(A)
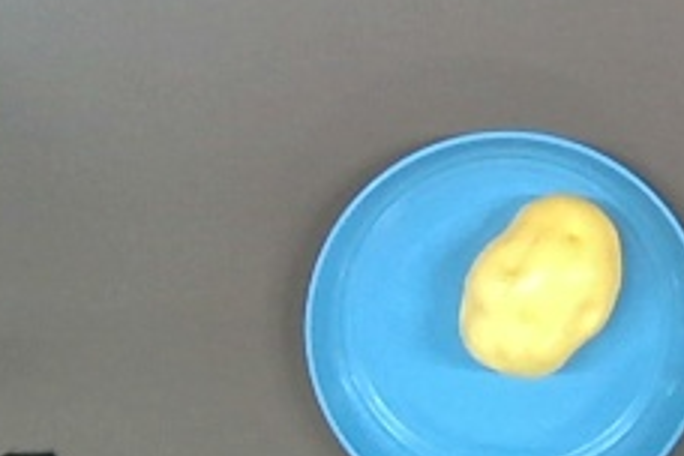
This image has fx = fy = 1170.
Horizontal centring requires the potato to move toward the left.
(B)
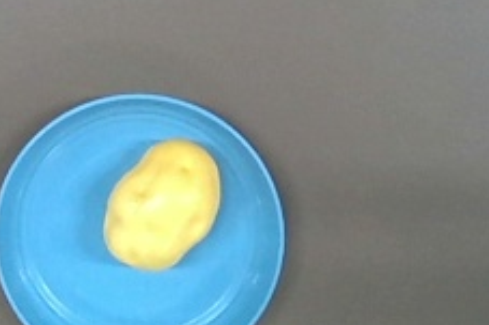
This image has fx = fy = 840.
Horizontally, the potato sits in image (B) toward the left.
